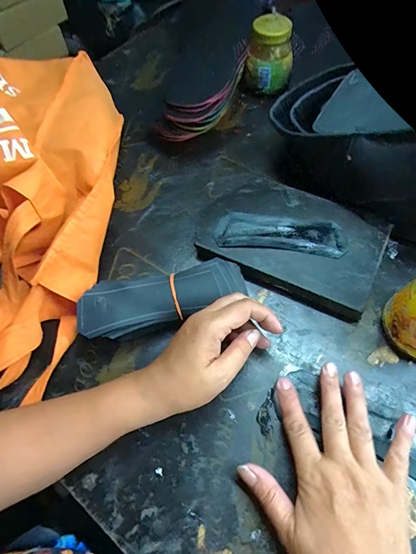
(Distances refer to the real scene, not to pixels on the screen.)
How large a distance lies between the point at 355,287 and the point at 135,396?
0.246 meters

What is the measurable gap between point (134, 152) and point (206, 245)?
212 millimetres

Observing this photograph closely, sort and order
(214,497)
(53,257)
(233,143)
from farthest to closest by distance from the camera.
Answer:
(233,143) → (53,257) → (214,497)

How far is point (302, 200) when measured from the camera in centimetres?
42.0

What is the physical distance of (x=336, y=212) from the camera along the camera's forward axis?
15.91 inches

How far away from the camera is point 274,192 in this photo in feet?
1.394

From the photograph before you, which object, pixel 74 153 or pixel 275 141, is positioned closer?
pixel 74 153

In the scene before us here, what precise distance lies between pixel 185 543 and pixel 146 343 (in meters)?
0.176

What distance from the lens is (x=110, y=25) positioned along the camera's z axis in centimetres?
88.2

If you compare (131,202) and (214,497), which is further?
(131,202)

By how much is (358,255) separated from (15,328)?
36.1 centimetres

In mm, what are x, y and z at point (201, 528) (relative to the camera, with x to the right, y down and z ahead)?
(-5, 208, 274)

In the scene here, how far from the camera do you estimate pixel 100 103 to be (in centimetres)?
42.5

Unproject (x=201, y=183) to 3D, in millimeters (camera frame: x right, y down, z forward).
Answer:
(-9, -129, 466)

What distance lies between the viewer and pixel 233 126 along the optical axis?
20.32 inches

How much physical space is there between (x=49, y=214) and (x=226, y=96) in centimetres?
28.7

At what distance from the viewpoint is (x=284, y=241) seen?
38.4cm

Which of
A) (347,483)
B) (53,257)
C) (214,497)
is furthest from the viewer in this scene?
(53,257)

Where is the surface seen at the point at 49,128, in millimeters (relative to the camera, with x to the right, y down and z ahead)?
(-182, -171, 390)

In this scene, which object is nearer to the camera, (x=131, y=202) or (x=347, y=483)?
(x=347, y=483)

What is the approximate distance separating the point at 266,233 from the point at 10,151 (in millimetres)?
292

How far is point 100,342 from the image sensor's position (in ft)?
1.160

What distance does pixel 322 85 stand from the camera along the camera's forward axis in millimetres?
412
